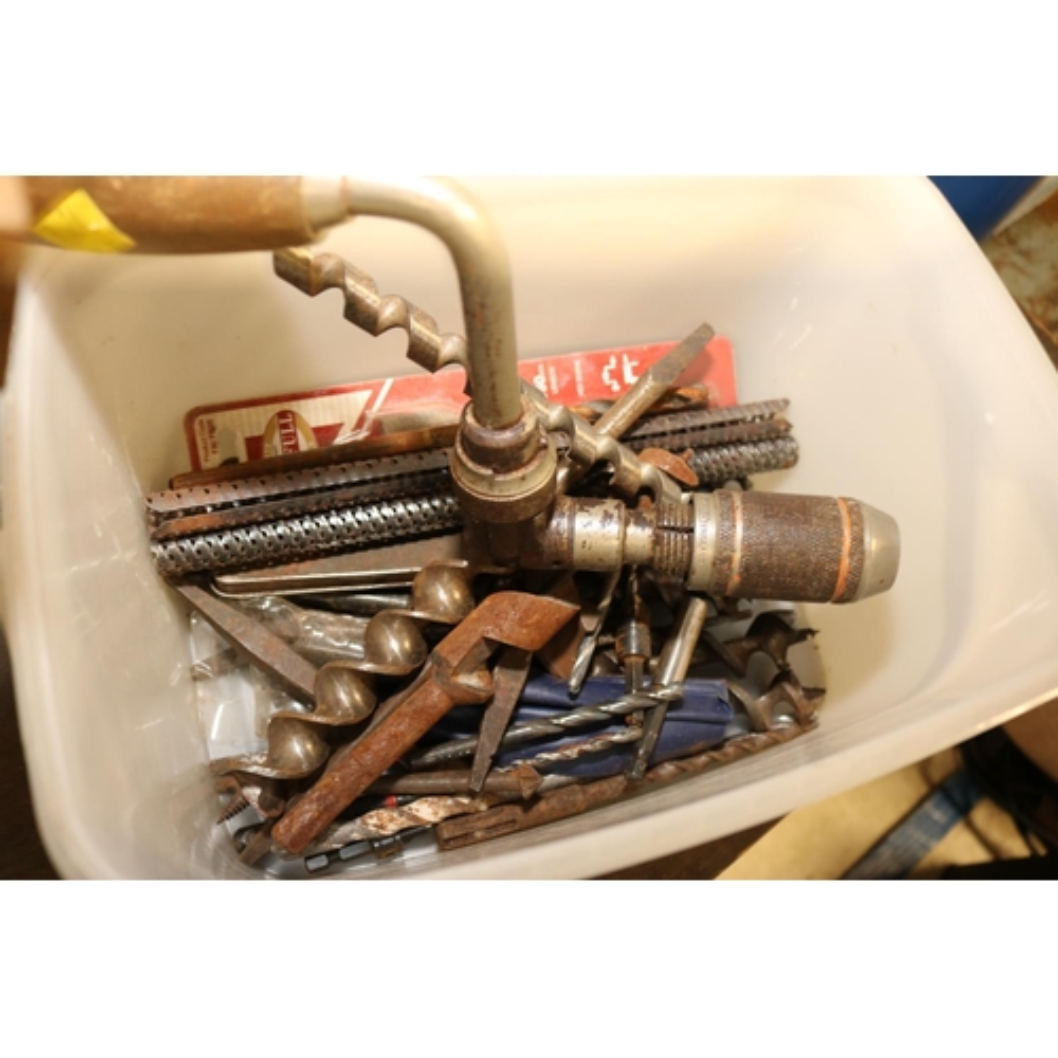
> Actual length of the twist drill bit at (555, 724), please. Use a full sentence.
Judging from the image, the twist drill bit at (555, 724) is about 13.5 cm long.
> How much is the distance from the twist drill bit at (555, 724) to the spiral drill bit at (451, 352)? Use a full sentence.
The actual distance between the twist drill bit at (555, 724) and the spiral drill bit at (451, 352) is close to 16.9 cm.
> Can you estimate how wide the twist drill bit at (555, 724) actually is? Use a full sentence.
A gripper closing on the twist drill bit at (555, 724) needs an opening of about 0.7 cm.
